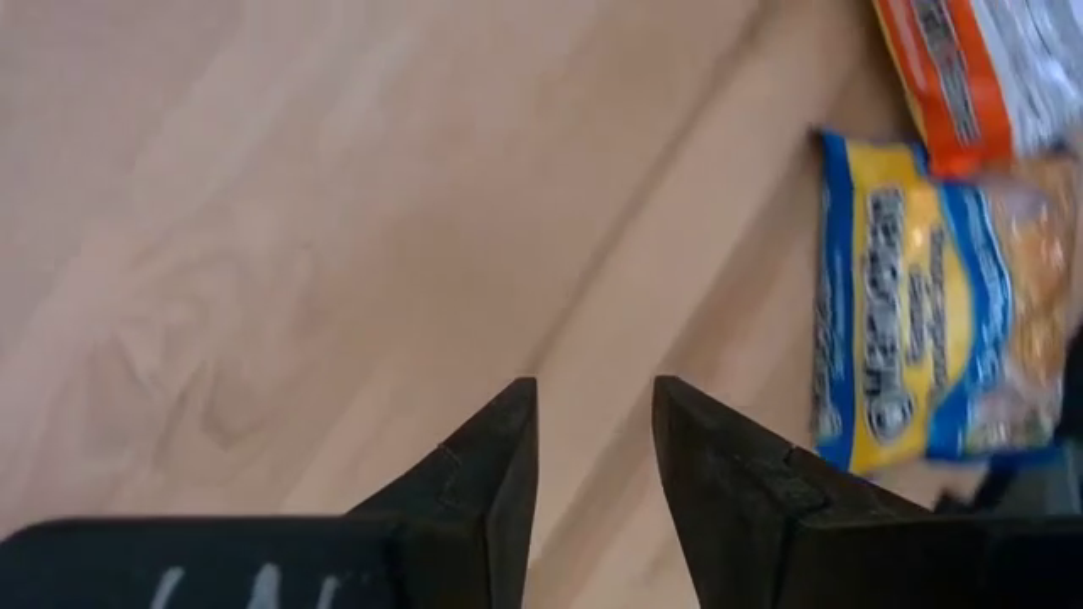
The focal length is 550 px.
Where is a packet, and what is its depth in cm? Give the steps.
Pixel: (941, 298)
Edges: (936, 457), (949, 182)
Size in the image = sqrt((949 - 936)^2 + (457 - 182)^2) = 275 px
Actual size: about 10.8 cm
Depth = focal length * actual size / size in the image = 550 * 10.8 / 275 = 21.6 cm
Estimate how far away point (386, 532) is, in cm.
3.4
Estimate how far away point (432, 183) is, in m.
0.186
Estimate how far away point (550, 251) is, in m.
0.199
